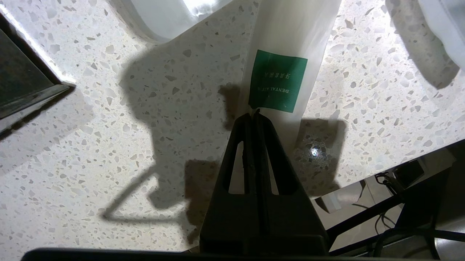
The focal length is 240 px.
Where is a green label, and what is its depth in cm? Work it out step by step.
Pixel: (278, 71)
Edge pixels: (271, 108), (281, 55)
Size in pixels = sqrt((281 - 271)**2 + (108 - 55)**2) = 54 px
Actual size ~ 2.7 cm
Depth = focal length * actual size / size in pixels = 240 * 2.7 / 54 = 12.0 cm
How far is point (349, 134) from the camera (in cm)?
13.7
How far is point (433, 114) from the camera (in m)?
0.130
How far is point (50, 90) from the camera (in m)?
0.120
